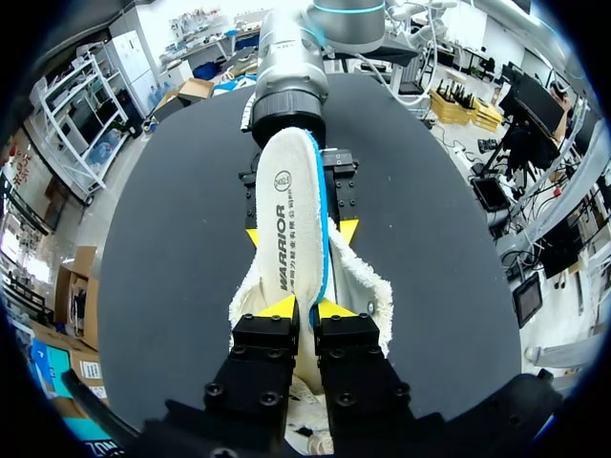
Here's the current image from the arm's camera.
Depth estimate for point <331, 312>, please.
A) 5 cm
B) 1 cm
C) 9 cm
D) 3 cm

C) 9 cm

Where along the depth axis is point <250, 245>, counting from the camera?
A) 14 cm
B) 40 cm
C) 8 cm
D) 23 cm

D) 23 cm

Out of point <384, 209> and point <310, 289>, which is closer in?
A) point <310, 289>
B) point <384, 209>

A) point <310, 289>

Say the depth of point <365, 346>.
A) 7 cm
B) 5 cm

A) 7 cm

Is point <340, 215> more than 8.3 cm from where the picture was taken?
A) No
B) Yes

B) Yes

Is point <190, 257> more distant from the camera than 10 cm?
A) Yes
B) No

A) Yes

